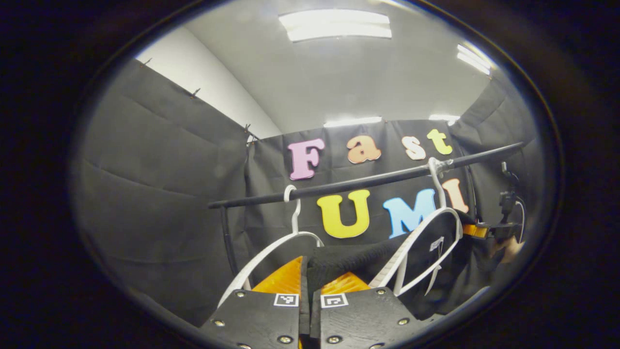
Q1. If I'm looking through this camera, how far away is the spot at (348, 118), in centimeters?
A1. approximately 271.6 cm

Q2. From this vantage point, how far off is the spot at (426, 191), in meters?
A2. approximately 0.839 m

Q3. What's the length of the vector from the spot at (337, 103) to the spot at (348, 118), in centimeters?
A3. approximately 46.5 cm

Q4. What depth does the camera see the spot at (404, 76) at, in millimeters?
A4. approximately 1544 mm

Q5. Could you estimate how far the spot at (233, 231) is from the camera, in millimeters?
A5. approximately 813 mm

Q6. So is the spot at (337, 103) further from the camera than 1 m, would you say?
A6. yes

